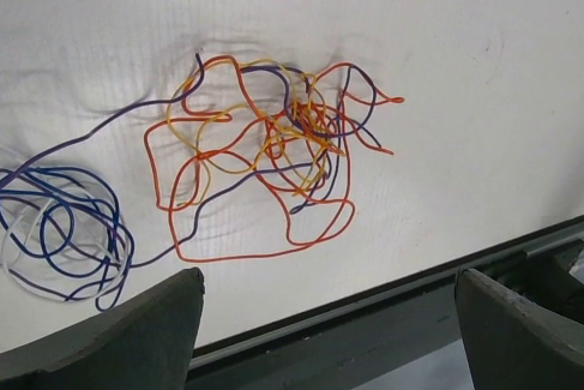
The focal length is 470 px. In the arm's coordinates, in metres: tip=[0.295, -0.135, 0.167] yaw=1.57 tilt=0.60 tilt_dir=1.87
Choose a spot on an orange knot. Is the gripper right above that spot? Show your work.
Orange knot: at (271, 157)
Spot straight below the gripper: (173, 100)
Offset right in the picture ~ 0.052 m
Offset up in the picture ~ -0.055 m
Picture right, in the arm's axes = (cos(yaw), sin(yaw)) = (cos(1.57), sin(1.57)) = (0.001, 1.000)
Picture up, in the arm's axes = (-sin(yaw), cos(yaw)) = (-1.000, 0.001)
Move = offset right * picture right + offset up * picture up = 0.052 * (0.001, 1.000) + (-0.055) * (-1.000, 0.001) = (0.055, 0.052) m
New position = tip + move = (0.295, -0.135) + (0.055, 0.052) = (0.350, -0.083) m
Distance to move = sqrt(0.055**2 + 0.052**2) = 0.076 m
Lined up (within 0.02 m)? 0.076 >= 0.02, so no
